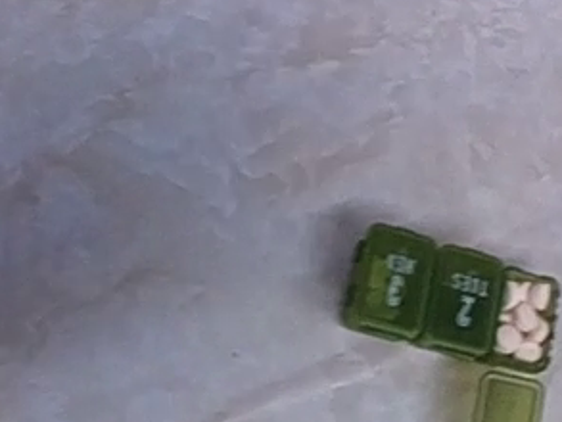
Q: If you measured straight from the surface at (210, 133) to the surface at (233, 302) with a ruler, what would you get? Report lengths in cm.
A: 7.2
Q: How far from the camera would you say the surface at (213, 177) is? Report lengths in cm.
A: 27.8
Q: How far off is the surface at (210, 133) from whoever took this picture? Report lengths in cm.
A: 28.3
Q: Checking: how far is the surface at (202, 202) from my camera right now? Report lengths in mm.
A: 274
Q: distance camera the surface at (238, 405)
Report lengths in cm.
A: 25.3
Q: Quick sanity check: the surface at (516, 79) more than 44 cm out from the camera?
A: no
